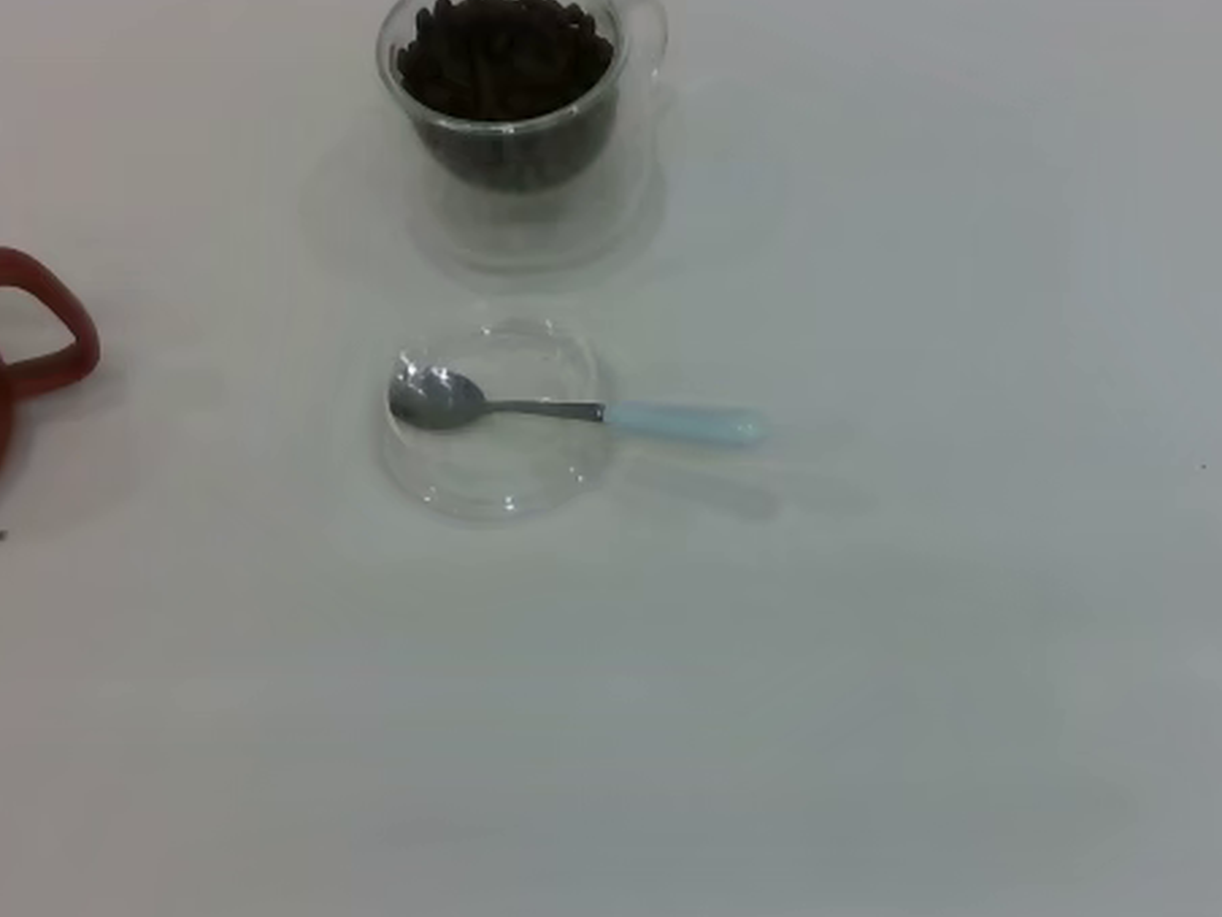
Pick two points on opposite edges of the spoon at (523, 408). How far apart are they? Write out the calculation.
True size ≈ 13.1 cm
Opposite edges: (391, 395), (763, 432)
Size in pixels = √((763 − 391)² + (432 − 395)²) = 374 px
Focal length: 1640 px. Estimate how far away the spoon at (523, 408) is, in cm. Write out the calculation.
Depth = focal length × true size ÷ size in pixels = 1640 × 13.1 ÷ 374 = 57.4 cm
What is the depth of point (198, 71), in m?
0.68
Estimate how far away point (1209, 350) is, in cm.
58.9
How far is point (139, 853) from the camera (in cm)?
50.3
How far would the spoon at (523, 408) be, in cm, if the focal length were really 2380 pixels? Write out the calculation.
Depth = focal length × true size ÷ size in pixels = 2380 × 13.1 ÷ 374 = 83.4 cm
